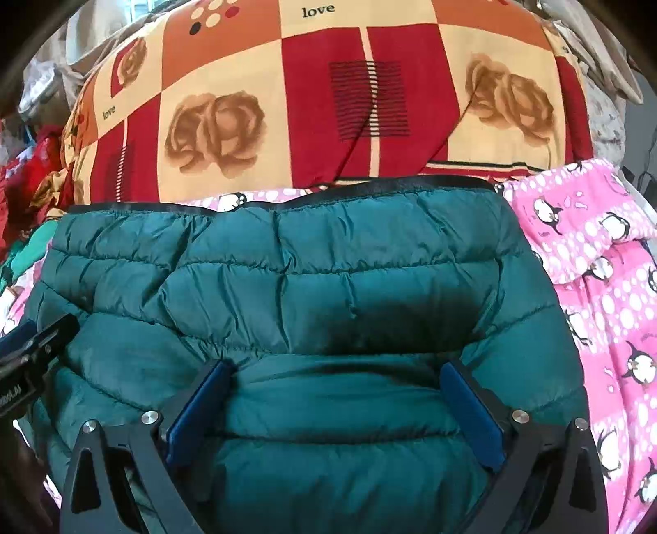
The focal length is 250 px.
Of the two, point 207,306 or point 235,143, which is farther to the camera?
point 235,143

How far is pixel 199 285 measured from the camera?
0.109 meters

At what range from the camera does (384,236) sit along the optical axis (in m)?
0.125

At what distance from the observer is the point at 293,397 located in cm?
9.2

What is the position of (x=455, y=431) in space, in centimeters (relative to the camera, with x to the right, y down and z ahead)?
(5.0, 5.6, 8.1)

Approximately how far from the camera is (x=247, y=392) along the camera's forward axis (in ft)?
0.315

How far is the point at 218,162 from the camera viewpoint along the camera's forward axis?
0.340m

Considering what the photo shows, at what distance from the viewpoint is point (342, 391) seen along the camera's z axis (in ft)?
0.306

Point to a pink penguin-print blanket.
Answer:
(595, 254)

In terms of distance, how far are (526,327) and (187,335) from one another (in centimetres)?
15.9

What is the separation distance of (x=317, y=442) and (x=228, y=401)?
0.136 ft

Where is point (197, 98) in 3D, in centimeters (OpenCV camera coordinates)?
(-22.9, -33.2, 29.8)

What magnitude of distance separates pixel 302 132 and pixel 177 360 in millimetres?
342

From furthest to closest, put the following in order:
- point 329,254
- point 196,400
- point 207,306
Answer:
point 329,254 > point 207,306 > point 196,400

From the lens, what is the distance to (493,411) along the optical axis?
2.58 inches

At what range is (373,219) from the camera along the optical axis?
0.131 meters

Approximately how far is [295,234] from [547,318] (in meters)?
0.140

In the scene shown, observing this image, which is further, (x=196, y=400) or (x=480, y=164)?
(x=480, y=164)
